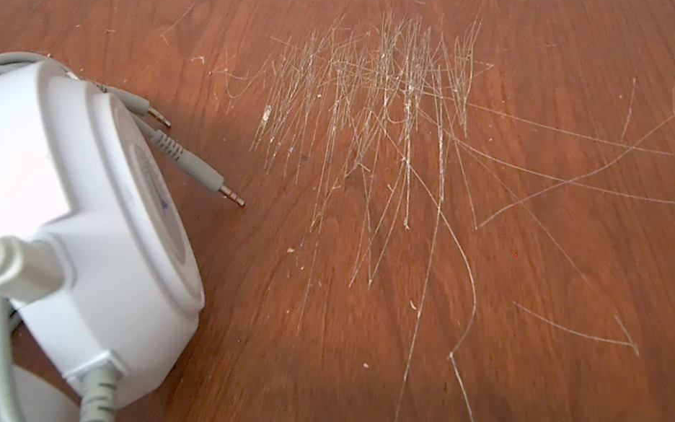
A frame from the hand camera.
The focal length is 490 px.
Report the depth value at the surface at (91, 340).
0.114m
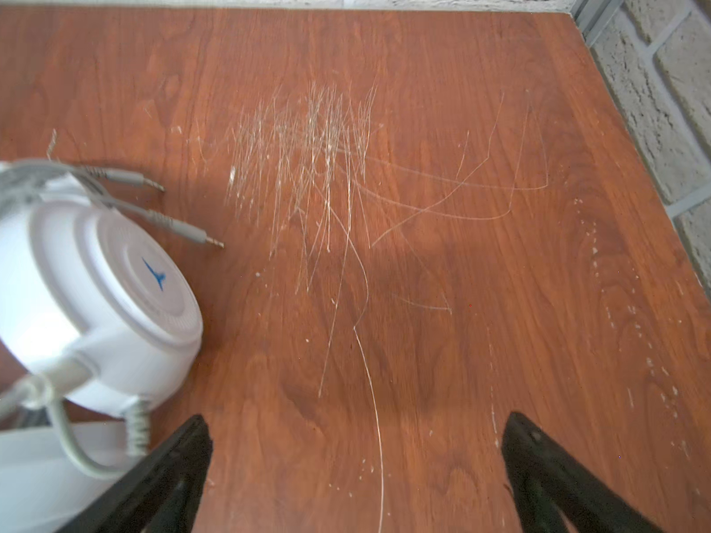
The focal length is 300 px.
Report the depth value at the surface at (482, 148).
0.256m
